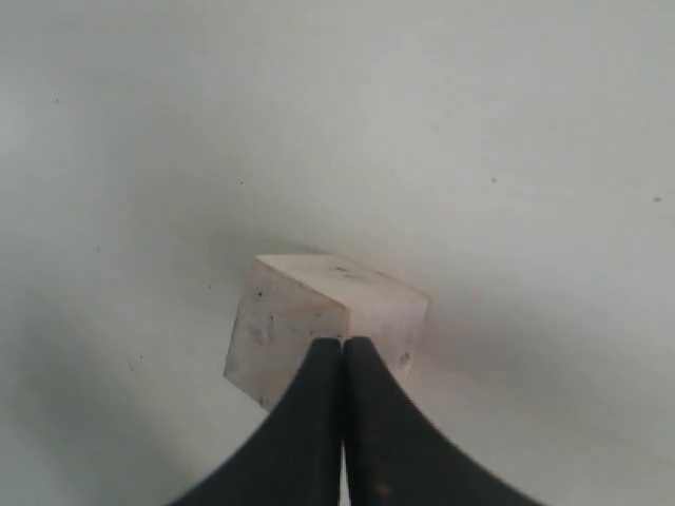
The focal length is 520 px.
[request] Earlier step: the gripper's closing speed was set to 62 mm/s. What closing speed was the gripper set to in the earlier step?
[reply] The gripper's closing speed was set to 62 mm/s.
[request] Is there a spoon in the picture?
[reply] No, there is no spoon in the picture.
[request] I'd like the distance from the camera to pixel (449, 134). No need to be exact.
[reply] 156mm
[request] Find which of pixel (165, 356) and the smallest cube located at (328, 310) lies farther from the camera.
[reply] pixel (165, 356)
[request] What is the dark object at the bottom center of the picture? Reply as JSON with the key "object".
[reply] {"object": "gripper fingers"}
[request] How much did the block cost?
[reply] I can't tell what the block cost from a photo.
